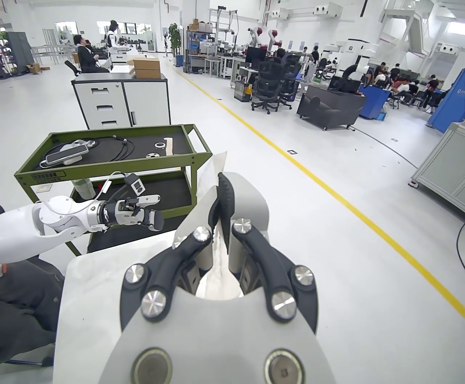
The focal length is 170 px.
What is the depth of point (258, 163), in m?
2.078
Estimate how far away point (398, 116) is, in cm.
464.5
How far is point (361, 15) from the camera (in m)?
4.234
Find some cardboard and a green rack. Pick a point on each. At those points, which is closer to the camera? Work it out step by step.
Cardboard: pixel (141, 74), depth ≈ 135.5 cm
Green rack: pixel (176, 187), depth ≈ 108.4 cm
Comparison: 108.4 < 135.5
Closer: green rack
